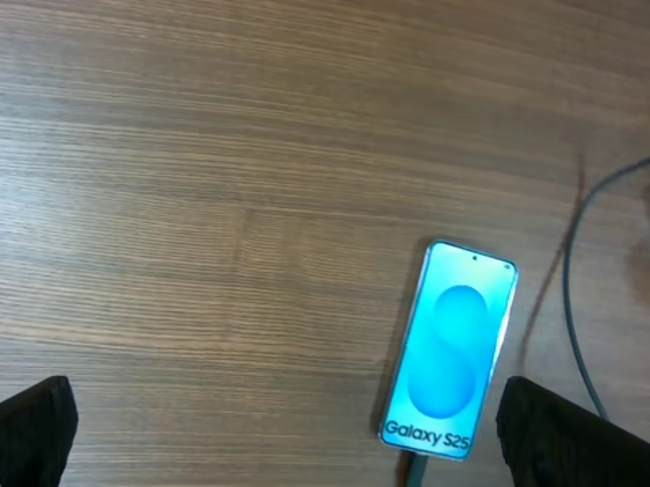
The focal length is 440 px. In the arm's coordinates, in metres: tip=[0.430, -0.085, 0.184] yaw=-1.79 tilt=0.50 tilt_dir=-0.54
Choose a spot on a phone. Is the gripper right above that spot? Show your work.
Phone: at (467, 283)
Going straight down, the gripper lands at: (240, 299)
Error right in the image ≈ 0.158 m
Error up in the image ≈ 0.011 m
Image right, in the arm's axes = (cos(yaw), sin(yaw)) = (cos(-1.79), sin(-1.79)) = (-0.217, -0.976)
Image up, in the arm's axes = (-sin(yaw), cos(yaw)) = (0.976, -0.217)
Move = error right × image right + error up × image up = 0.158 × (-0.217, -0.976) + 0.011 × (0.976, -0.217) = (-0.024, -0.157) m
Target = tip + move = (0.430, -0.085) + (-0.024, -0.157) = (0.406, -0.242) m
Length of the move = √((-0.024)² + (-0.157)²) = 0.159 m
Lined up (within 0.02 m)? 0.159 ≥ 0.02, so no
